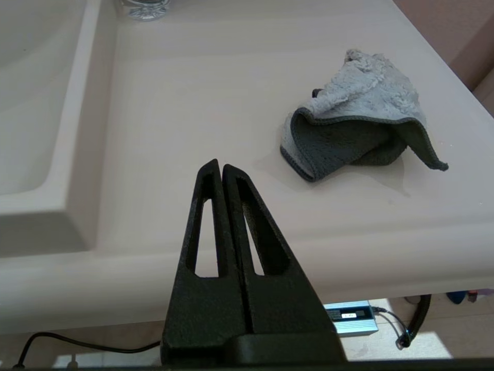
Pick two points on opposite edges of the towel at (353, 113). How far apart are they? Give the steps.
Physical size ≈ 10.6 cm
Edges: (286, 119), (420, 108)
Size in the image = √((420 − 286)² + (119 − 108)²) = 134 px
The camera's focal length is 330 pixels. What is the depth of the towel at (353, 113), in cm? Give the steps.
Distance from the camera = focal length × physical size ÷ size in the image = 330 × 10.6 ÷ 134 = 26.1 cm
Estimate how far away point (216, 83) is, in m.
0.336
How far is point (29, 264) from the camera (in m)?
0.232
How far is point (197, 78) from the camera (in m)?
0.341
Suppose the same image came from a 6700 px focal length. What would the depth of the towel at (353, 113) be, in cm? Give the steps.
Distance from the camera = focal length × physical size ÷ size in the image = 6700 × 10.6 ÷ 134 = 530.0 cm
